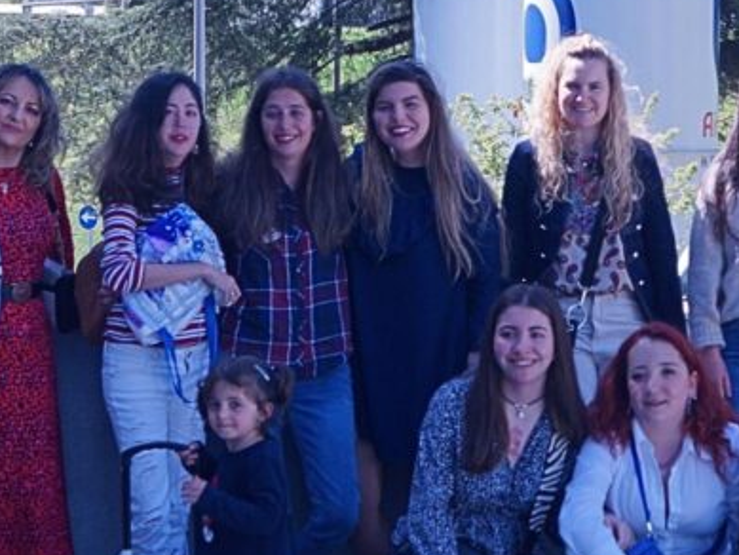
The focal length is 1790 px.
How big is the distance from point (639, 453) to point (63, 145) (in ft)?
7.09

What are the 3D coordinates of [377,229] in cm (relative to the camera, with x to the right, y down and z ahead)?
(2, -14, 516)

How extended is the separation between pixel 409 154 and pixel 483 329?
0.62m

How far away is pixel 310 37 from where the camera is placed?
2506 cm

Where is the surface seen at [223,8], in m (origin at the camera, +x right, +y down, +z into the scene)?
(-2.02, -3.74, 25.16)

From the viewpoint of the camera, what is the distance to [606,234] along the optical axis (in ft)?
16.8

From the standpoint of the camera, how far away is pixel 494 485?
15.8 ft

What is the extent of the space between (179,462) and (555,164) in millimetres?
1368

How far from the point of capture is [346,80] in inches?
985

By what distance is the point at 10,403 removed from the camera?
521 centimetres

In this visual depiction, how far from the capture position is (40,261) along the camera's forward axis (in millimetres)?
5259

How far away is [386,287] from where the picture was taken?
524 centimetres

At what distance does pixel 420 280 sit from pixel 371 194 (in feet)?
0.94

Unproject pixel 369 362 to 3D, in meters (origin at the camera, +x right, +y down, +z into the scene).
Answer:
(0.00, 0.25, 5.27)

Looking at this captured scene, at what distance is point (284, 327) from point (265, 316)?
63mm

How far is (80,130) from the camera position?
86.0 ft

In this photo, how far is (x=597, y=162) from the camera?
516 cm

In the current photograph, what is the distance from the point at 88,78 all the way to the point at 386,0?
4.50 m
